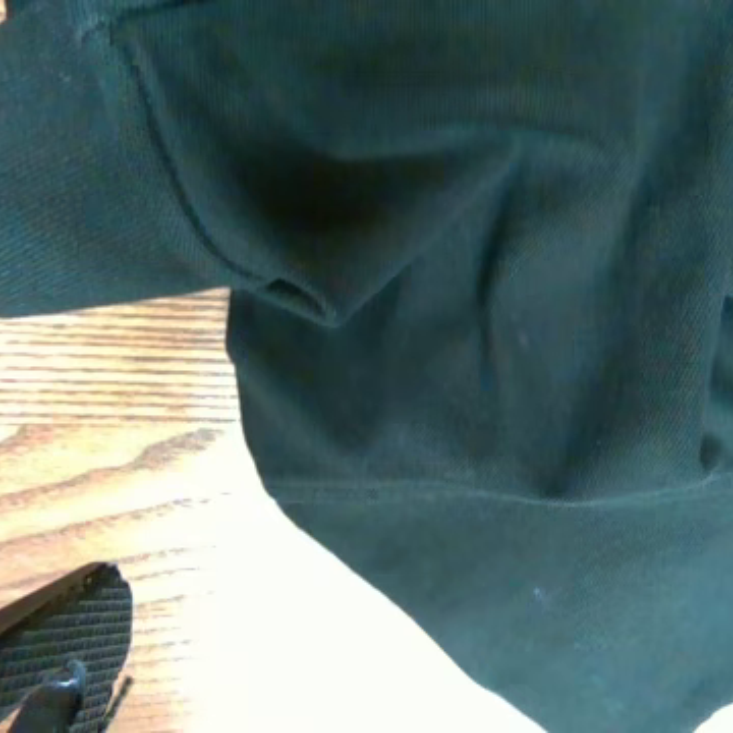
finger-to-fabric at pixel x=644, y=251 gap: 8.9 cm
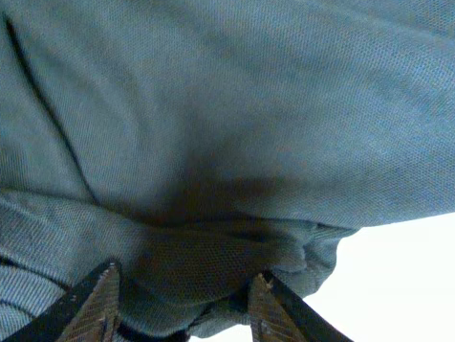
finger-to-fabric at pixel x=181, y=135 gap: 5.0 cm
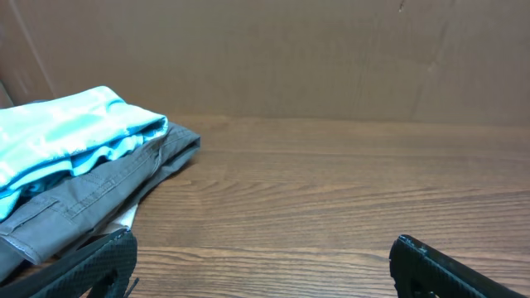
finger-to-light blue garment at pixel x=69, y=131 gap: 32.6 cm
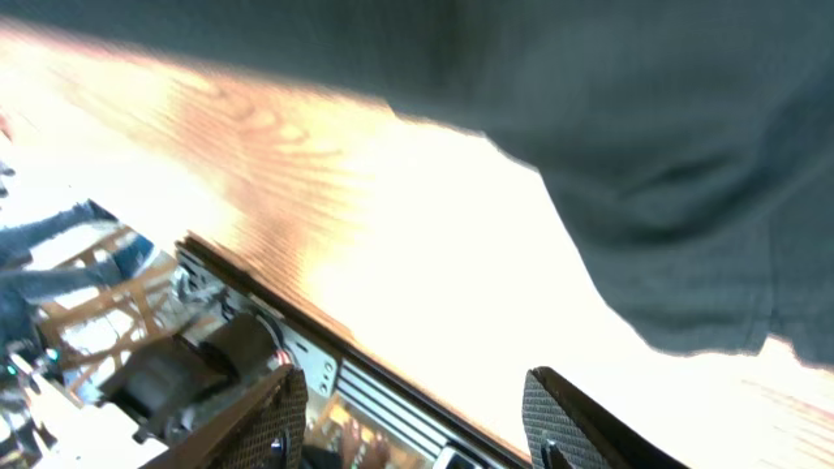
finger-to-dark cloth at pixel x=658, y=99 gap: 20.4 cm
